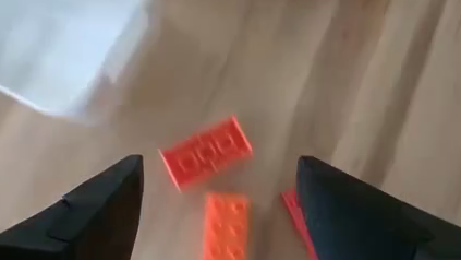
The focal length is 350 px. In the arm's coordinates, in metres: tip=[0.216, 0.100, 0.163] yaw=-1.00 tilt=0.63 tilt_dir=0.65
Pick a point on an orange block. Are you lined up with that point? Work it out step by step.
Orange block: at (225, 236)
Where the gripper would land if it went straight down: (222, 197)
Gap right in the image ≈ 0.001 m
Gap up in the image ≈ -0.028 m
Image right, in the arm's axes = (cos(yaw), sin(yaw)) = (cos(-1.00), sin(-1.00)) = (0.540, -0.841)
Image up, in the arm's axes = (-sin(yaw), cos(yaw)) = (0.841, 0.540)
Move = gap right × image right + gap up × image up = 0.001 × (0.540, -0.841) + (-0.028) × (0.841, 0.540) = (-0.023, -0.016) m
Goal = tip + move = (0.216, 0.100) + (-0.023, -0.016) = (0.193, 0.084) m
Length of the move = √((-0.023)² + (-0.016)²) = 0.028 m
Lined up (within 0.02 m)? 0.028 ≥ 0.02, so no
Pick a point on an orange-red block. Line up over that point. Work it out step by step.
Orange-red block: at (205, 152)
Where the gripper would land if it went straight down: (222, 197)
Gap right in the image ≈ -0.013 m
Gap up in the image ≈ 0.034 m
Image right, in the arm's axes = (cos(yaw), sin(yaw)) = (cos(-1.00), sin(-1.00)) = (0.540, -0.841)
Image up, in the arm's axes = (-sin(yaw), cos(yaw)) = (0.841, 0.540)
Move = gap right × image right + gap up × image up = -0.013 × (0.540, -0.841) + 0.034 × (0.841, 0.540) = (0.022, 0.029) m
Goal = tip + move = (0.216, 0.100) + (0.022, 0.029) = (0.238, 0.129) m
Length of the move = √(0.022² + 0.029²) = 0.036 m
Lined up before moving (within 0.02 m)? 0.036 ≥ 0.02, so no
